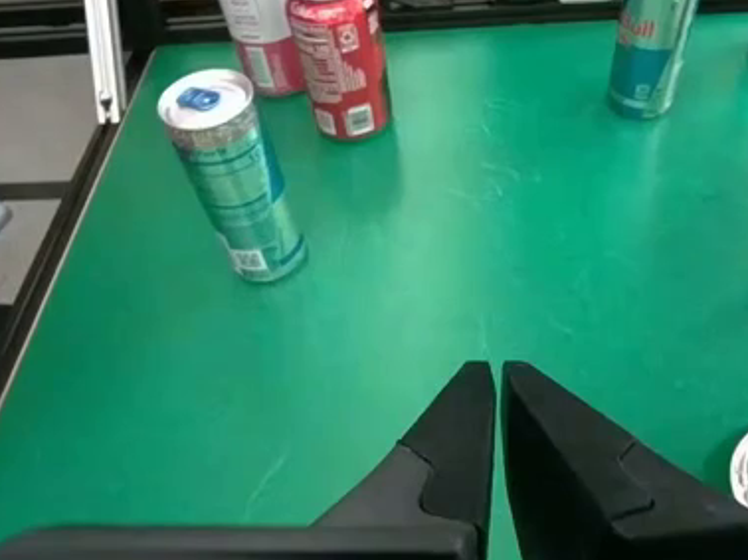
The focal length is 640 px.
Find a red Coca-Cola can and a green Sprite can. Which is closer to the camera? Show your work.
Red Coca-Cola can: at (333, 8), depth ≈ 43.3 cm
Green Sprite can: at (208, 99), depth ≈ 34.9 cm
Compare the depths: 34.9 < 43.3
Closer to the camera: green Sprite can
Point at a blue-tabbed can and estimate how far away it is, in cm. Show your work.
Position in the image: (650, 34)
Endpoints: (621, 17), (689, 29)
Span in pixels = sqrt((689 - 621)^2 + (29 - 17)^2) = 69 px
Physical span ≈ 5.0 cm
Depth = focal length * physical span / span in pixels = 640 * 5.0 / 69 = 46.4 cm
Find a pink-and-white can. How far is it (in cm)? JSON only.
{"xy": [248, 2], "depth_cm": 48.5}
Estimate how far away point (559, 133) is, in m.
0.52
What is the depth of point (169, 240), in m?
0.47
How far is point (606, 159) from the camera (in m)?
0.49
